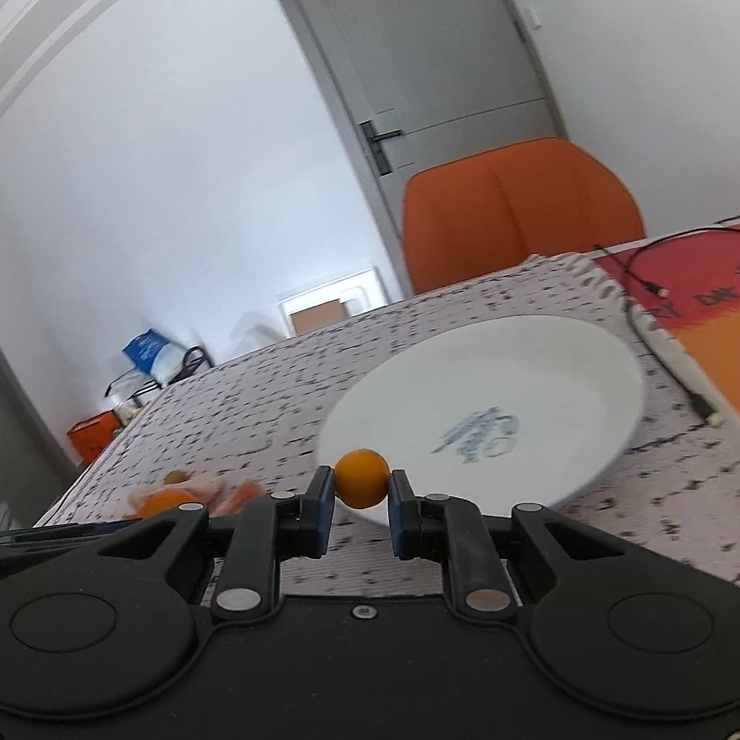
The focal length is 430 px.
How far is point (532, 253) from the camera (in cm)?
75.4
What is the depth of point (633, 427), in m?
0.17
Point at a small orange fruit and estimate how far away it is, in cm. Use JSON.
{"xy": [361, 477], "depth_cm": 13.2}
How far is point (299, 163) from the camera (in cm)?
157.9
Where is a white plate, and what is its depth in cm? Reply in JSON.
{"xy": [552, 364], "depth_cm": 27.7}
